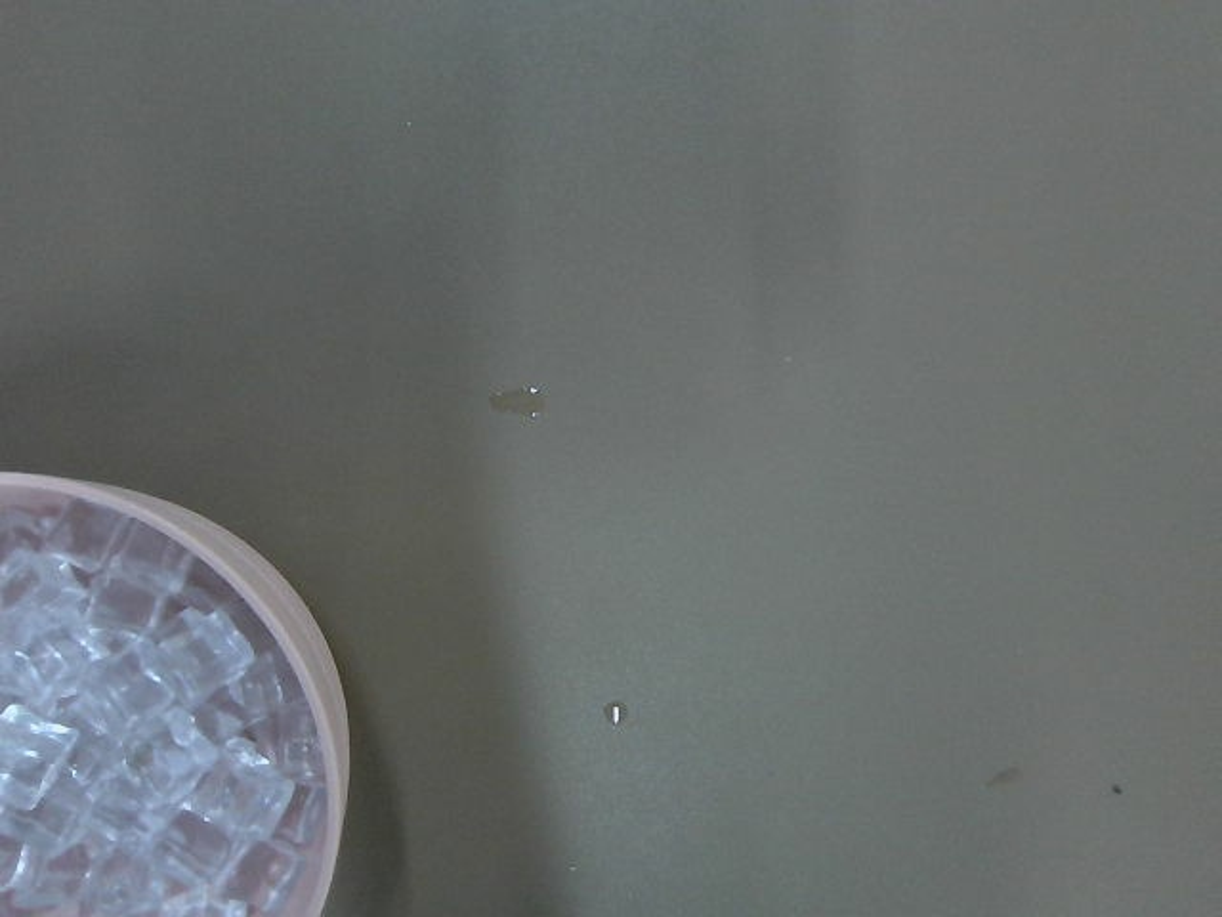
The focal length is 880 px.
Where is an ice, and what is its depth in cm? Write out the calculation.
Pixel: (210, 654)
Opposite edges: (166, 672), (235, 628)
Span in pixels = sqrt((235 - 166)**2 + (672 - 628)**2) = 82 px
Actual span ~ 2.8 cm
Depth = focal length * actual span / span in pixels = 880 * 2.8 / 82 = 30.0 cm
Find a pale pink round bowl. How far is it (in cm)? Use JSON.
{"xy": [239, 564], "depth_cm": 27.9}
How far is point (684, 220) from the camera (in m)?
0.35
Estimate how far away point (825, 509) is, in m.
0.37
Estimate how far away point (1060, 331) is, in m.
0.36
